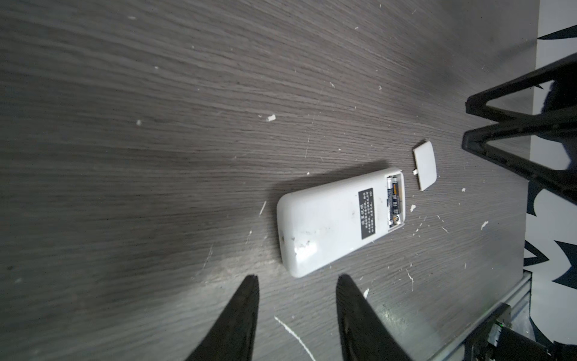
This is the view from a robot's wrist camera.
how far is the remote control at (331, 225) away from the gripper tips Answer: about 6 centimeters
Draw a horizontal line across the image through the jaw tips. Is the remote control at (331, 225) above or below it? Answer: above
